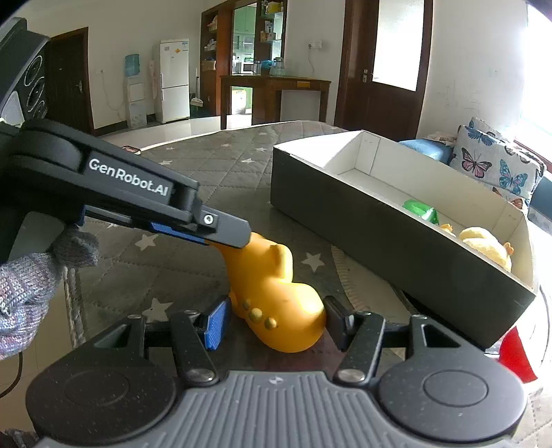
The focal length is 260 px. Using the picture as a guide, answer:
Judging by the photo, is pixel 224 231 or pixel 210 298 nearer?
pixel 224 231

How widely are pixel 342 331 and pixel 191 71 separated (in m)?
4.88

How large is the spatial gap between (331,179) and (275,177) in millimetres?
78

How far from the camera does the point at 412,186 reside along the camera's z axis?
33.3cm

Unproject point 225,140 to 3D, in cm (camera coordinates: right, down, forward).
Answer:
(-11.2, -21.8, 52.9)

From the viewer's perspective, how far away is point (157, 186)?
92 millimetres

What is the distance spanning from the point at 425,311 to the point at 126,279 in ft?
0.86

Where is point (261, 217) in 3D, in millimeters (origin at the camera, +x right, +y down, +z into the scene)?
(-16, -24, 282)

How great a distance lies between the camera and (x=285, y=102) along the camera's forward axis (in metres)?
2.64

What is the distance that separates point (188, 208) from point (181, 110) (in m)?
4.40

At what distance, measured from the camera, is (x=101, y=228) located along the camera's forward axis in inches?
9.92

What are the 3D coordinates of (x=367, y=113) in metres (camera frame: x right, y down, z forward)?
(0.892, -1.216, 2.164)

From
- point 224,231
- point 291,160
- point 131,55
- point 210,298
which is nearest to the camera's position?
point 224,231

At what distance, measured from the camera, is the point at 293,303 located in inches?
4.87

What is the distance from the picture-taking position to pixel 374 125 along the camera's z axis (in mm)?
2157

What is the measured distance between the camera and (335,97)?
2201 mm

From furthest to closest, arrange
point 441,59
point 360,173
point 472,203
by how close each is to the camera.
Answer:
1. point 441,59
2. point 360,173
3. point 472,203

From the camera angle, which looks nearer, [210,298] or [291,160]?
[210,298]

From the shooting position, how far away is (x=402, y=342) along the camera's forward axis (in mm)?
84

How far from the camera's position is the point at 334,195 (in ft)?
0.72

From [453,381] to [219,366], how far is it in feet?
0.45

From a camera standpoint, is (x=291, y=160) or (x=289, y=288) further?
(x=291, y=160)

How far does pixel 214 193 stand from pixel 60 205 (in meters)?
0.24
